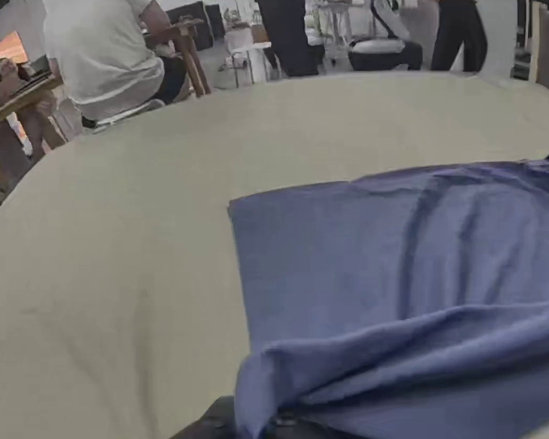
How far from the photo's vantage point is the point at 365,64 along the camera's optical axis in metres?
2.612

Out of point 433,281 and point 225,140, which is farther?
point 225,140

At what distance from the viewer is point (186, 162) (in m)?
0.528

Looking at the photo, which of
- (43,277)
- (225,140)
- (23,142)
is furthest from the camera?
(23,142)

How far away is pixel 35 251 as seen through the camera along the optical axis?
40.3cm

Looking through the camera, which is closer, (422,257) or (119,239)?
(422,257)

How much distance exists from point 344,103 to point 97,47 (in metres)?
0.953

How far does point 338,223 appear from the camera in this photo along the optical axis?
1.088ft

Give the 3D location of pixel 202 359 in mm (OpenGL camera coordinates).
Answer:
(-59, -115, -225)

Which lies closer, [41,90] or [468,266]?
[468,266]

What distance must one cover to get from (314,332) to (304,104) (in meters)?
0.584

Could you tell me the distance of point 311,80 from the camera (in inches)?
34.62

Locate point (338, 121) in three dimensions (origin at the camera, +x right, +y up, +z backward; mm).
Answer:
(128, 197, -579)

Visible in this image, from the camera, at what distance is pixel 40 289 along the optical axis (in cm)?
32.3

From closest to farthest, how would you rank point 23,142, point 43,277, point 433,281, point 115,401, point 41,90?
point 115,401
point 433,281
point 43,277
point 41,90
point 23,142

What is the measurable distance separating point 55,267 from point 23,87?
5.854 feet

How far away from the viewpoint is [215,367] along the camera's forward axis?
0.218 m

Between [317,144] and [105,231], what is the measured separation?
0.369m

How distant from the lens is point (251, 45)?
2.139 meters

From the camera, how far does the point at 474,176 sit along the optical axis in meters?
0.374

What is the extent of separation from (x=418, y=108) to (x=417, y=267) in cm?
49.1

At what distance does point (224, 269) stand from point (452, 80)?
3.180 ft

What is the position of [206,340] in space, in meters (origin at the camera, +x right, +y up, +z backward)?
(-0.058, -0.104, -0.240)
